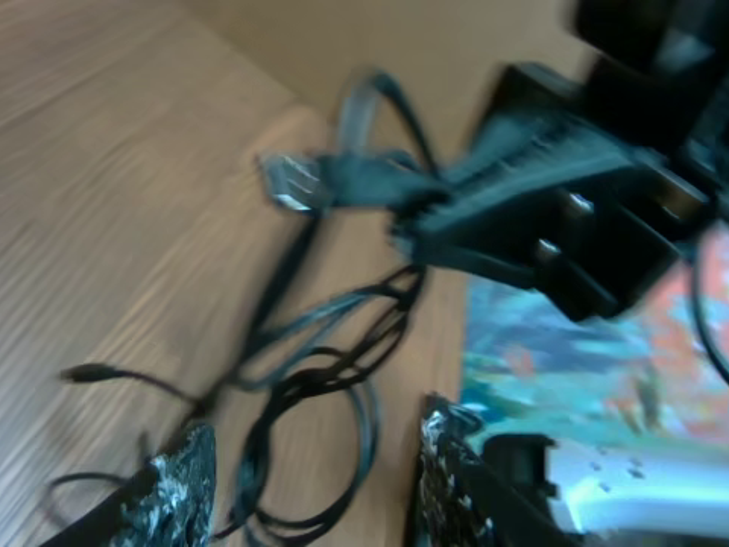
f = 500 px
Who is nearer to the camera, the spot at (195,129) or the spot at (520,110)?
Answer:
That would be the spot at (520,110).
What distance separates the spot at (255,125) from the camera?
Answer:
It's roughly 72.9 cm from the lens.
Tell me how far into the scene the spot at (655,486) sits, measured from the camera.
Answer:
It's about 39.7 cm away.
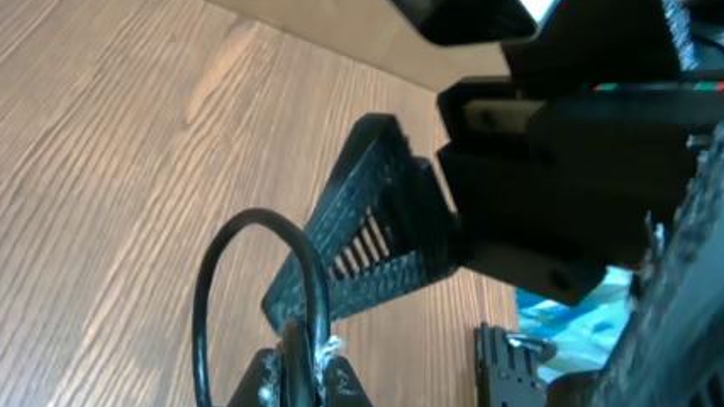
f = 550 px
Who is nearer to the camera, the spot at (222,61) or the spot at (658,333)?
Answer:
That would be the spot at (658,333).
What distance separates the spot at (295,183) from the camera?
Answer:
It's roughly 62.8 cm from the lens.
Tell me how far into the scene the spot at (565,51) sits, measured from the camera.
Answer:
It's about 15.1 cm away.
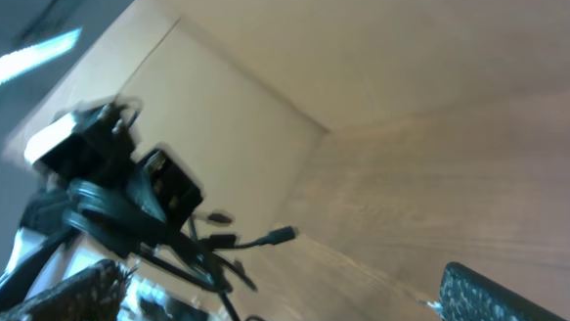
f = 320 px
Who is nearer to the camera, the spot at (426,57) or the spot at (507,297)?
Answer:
That would be the spot at (507,297).
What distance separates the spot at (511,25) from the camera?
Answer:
It's roughly 44.0 cm from the lens.
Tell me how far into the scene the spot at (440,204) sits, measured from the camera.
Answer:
It's about 54.6 cm away.
